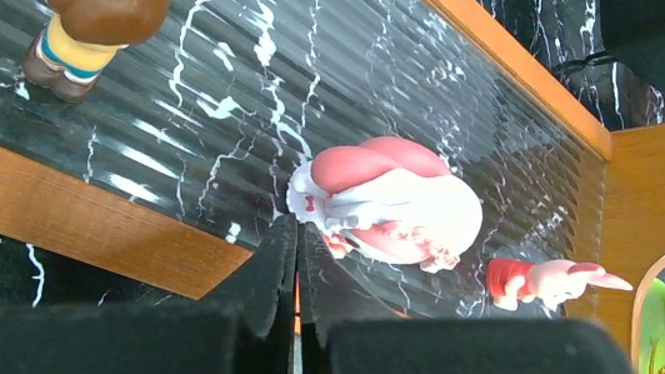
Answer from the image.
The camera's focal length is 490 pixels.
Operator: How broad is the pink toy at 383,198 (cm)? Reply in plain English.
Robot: It's about 3.7cm across.
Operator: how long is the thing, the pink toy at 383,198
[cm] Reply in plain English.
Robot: Probably 6.2cm.
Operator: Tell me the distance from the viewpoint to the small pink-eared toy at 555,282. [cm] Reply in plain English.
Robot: It's about 20.7cm away.
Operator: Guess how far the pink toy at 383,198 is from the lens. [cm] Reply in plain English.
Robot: 13.5cm, roughly.
